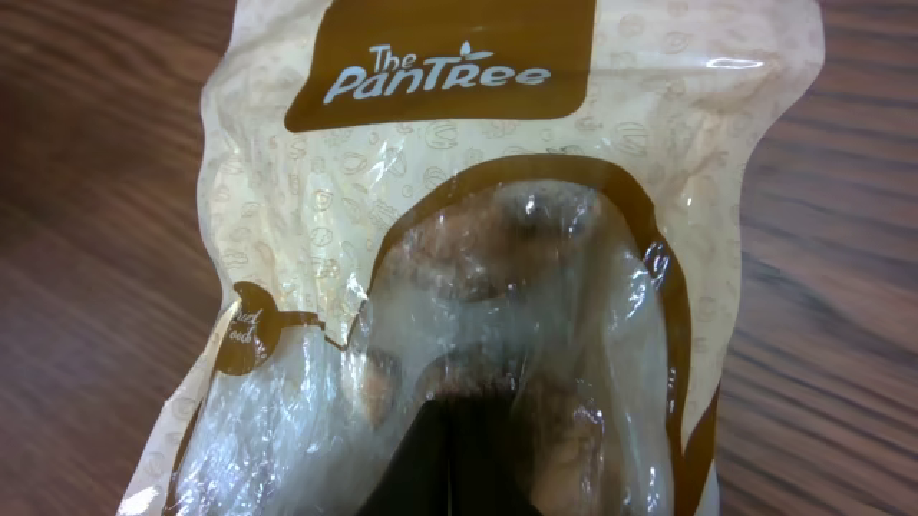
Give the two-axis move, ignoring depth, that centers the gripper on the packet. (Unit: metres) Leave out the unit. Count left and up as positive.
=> [-0.005, +0.048]
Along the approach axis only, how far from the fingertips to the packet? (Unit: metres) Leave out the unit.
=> 0.039
